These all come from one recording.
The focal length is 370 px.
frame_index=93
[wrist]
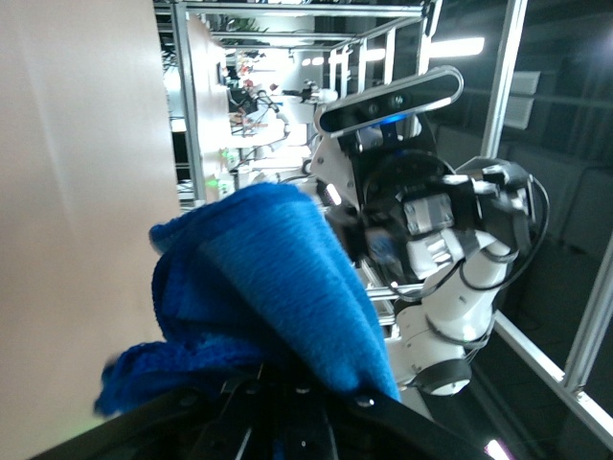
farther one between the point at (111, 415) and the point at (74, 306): the point at (74, 306)
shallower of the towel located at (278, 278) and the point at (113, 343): the towel located at (278, 278)
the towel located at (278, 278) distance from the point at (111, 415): 0.076 meters
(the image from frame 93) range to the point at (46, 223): 0.469 meters
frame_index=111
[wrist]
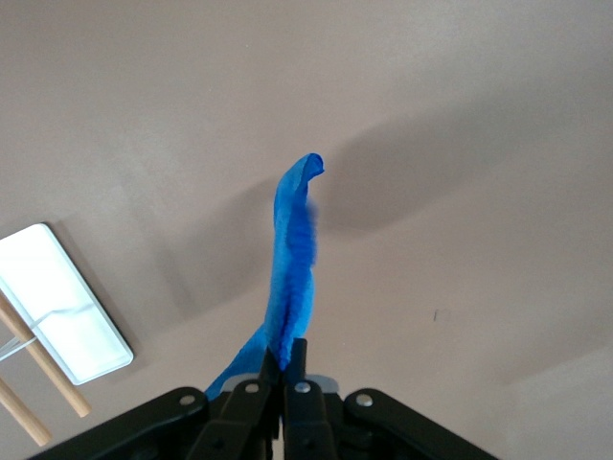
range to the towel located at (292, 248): 0.132 meters
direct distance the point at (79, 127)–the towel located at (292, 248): 0.465 meters
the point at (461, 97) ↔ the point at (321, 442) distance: 0.485 meters
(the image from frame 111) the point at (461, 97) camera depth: 0.472 meters
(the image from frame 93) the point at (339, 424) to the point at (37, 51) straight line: 0.584 meters
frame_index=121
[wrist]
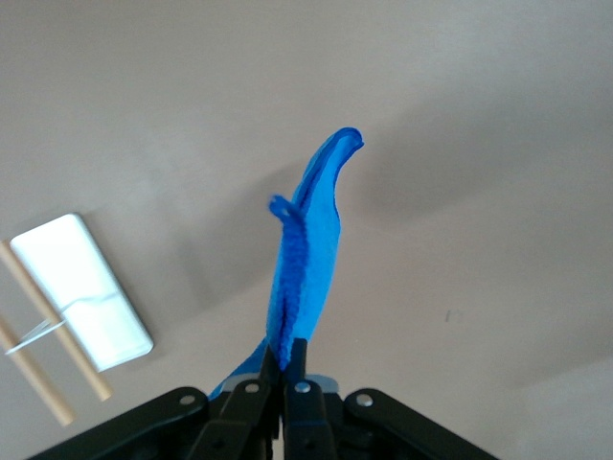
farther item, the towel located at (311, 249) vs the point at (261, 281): the point at (261, 281)
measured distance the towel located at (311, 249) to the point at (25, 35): 0.522 meters
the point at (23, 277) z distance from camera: 0.460 meters
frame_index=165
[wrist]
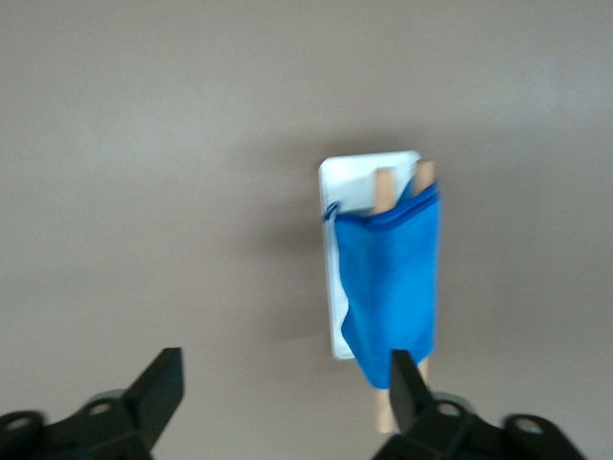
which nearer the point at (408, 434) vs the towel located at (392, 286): the point at (408, 434)
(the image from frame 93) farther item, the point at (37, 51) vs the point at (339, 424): the point at (37, 51)
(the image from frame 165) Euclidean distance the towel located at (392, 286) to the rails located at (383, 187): 0.081 meters
